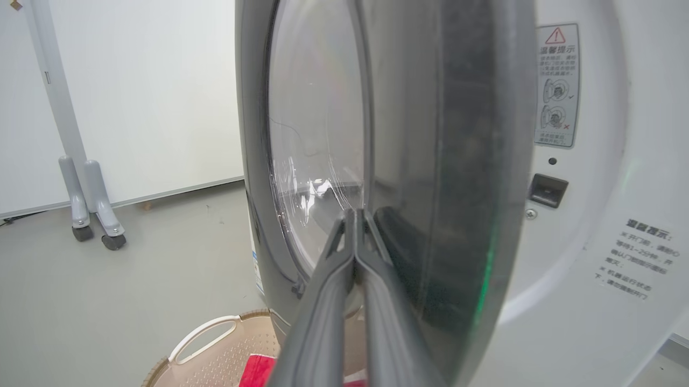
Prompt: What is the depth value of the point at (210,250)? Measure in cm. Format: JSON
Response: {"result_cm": 82.6}

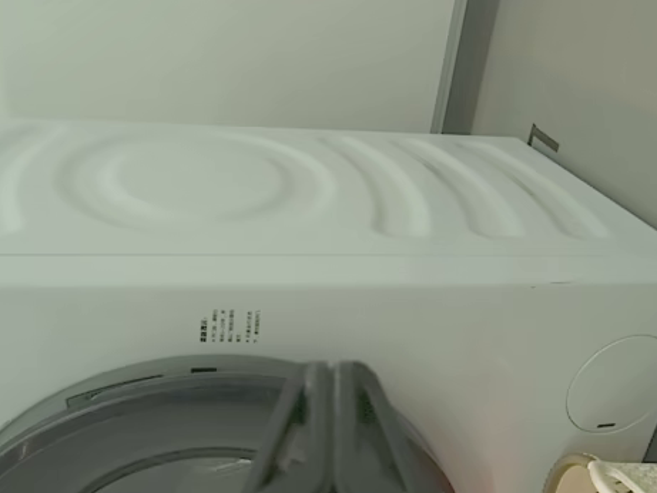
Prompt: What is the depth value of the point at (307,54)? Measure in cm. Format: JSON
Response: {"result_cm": 100.1}

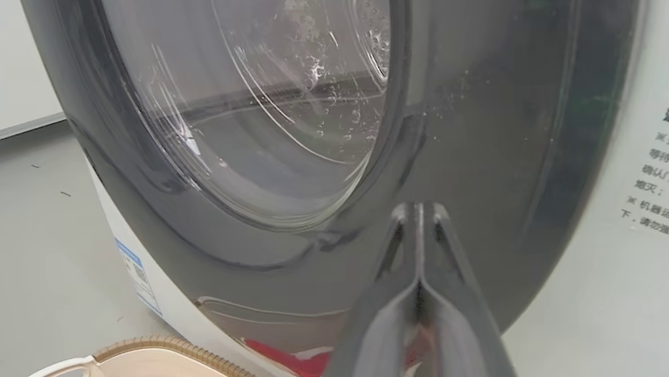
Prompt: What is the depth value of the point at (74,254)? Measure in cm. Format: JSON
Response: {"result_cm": 76.2}

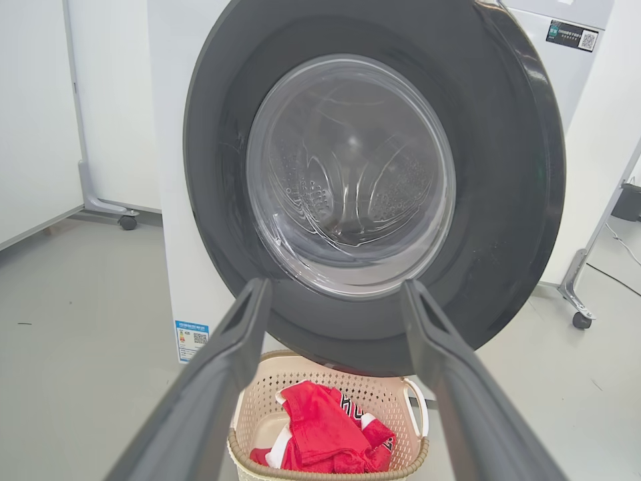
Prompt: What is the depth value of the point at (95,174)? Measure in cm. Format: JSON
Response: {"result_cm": 112.3}

